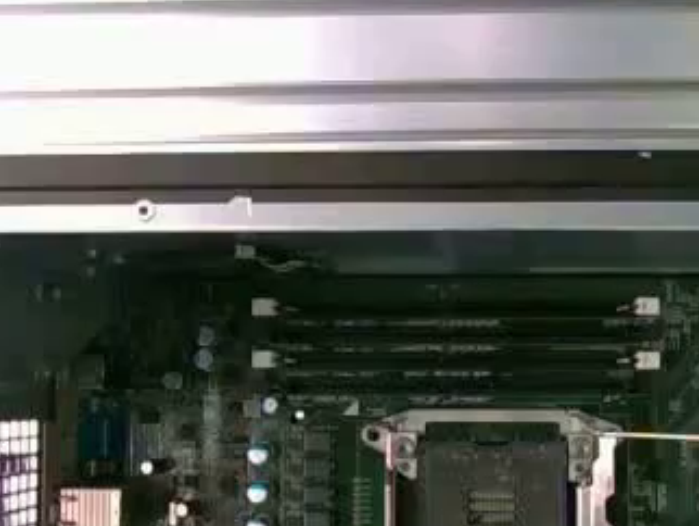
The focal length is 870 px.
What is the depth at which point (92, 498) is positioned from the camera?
32.5 centimetres

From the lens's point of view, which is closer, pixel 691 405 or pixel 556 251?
pixel 556 251

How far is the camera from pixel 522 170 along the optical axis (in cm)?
19.6

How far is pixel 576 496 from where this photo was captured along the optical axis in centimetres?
32.2

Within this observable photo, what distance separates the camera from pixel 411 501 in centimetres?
33.3

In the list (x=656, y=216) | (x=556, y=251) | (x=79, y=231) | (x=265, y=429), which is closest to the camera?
(x=656, y=216)

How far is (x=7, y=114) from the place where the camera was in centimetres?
41.0

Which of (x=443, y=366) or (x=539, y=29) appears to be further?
(x=539, y=29)

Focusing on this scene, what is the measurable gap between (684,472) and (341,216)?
0.199m

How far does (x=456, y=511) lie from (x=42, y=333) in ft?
0.531

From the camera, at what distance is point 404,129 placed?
0.380 m

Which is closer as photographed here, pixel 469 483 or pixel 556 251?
pixel 556 251

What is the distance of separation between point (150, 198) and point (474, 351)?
6.56 inches

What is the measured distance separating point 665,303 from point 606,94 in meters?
0.097

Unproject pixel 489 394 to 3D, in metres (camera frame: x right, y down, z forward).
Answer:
(0.055, 0.052, 0.335)

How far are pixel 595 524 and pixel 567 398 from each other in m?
0.050

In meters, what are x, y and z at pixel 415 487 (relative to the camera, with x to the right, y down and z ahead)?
(0.026, 0.088, 0.333)

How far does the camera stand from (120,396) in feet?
1.178

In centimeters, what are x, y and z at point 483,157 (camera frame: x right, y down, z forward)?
(3.1, -2.4, 19.8)

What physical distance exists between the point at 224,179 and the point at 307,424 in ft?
0.532

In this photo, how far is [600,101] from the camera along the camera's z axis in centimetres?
36.8

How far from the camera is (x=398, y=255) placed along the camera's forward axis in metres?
0.332

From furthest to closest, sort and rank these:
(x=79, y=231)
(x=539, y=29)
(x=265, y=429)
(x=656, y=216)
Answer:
(x=539, y=29)
(x=265, y=429)
(x=79, y=231)
(x=656, y=216)
